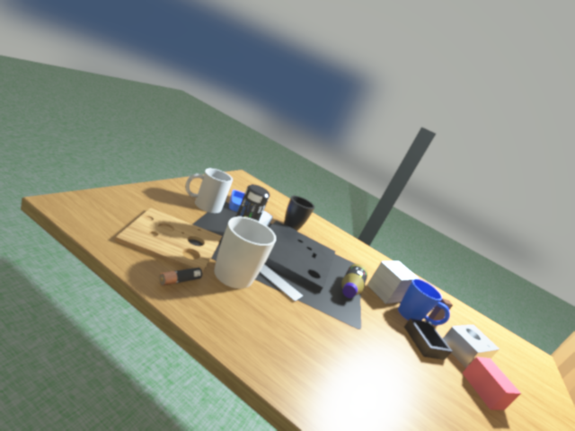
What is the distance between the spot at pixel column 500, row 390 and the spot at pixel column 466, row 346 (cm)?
11 centimetres.

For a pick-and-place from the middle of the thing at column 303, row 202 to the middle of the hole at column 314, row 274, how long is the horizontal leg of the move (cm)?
24 centimetres.

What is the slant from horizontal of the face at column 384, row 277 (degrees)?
90°.

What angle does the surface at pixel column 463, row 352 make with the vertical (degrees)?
0°.

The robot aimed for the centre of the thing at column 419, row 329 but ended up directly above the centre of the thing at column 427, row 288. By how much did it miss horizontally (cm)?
9 centimetres.

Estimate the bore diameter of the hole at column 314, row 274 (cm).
3 centimetres.

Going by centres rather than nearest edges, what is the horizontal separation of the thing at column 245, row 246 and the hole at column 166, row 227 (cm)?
17 centimetres.

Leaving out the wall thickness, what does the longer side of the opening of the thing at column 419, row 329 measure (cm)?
7 centimetres.

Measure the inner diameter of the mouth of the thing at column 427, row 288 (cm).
7 centimetres.

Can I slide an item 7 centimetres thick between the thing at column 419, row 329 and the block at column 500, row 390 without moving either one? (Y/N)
N.

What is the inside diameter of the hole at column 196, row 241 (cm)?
4 centimetres.

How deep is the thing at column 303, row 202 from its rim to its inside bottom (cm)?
8 centimetres.

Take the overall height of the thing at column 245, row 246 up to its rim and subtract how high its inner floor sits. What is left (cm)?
10 centimetres.

